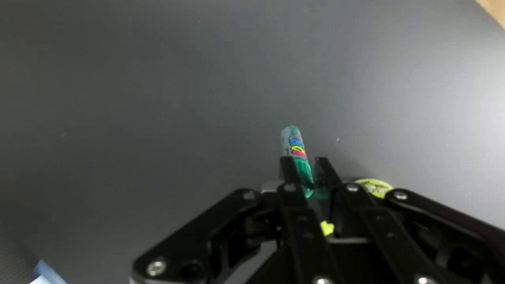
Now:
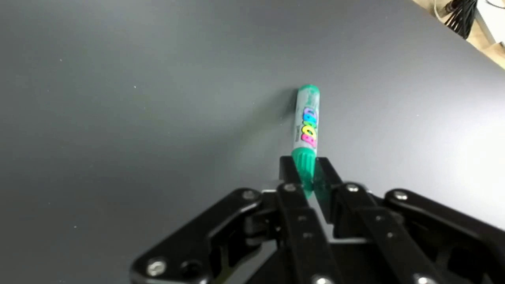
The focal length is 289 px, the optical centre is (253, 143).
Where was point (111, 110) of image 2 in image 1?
[182, 37]
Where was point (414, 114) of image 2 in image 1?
[401, 53]
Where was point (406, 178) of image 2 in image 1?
[383, 101]
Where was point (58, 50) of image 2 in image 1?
out of view
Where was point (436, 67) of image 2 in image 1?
[429, 13]
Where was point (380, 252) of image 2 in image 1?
on the gripper
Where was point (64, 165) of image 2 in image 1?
[154, 72]
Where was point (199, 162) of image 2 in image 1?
[237, 77]
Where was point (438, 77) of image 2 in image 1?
[428, 22]
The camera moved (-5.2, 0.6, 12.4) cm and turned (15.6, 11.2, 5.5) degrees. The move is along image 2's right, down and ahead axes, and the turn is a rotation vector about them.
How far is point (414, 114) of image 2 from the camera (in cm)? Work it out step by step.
Match in image 1: (401, 53)
Lens distortion: small
Corrected for the turn = (401, 53) rotated by (-15.6, -11.2, -5.5) degrees = (326, 128)
Shift in x = 326 - 414 = -88 px
Pixels from centre = 326 - 253 = 73 px
Depth = (focal length × move right - pixels from centre × move ahead) / shift = (289 × (-5.2) - 73 × 12.4) / (-88) = (-1502.8 - 905.2) / (-88) = -2408 / (-88) = 27.4 cm
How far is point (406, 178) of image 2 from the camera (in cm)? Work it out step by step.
Match in image 1: (383, 101)
Lens distortion: small
Corrected for the turn = (383, 101) rotated by (-15.6, -11.2, -5.5) degrees = (318, 172)
Shift in x = 318 - 406 = -88 px
Pixels from centre = 318 - 253 = 65 px
Depth = (focal length × move right - pixels from centre × move ahead) / shift = (289 × (-5.2) - 65 × 12.4) / (-88) = (-1502.8 - 806) / (-88) = -2308.8 / (-88) = 26.2 cm
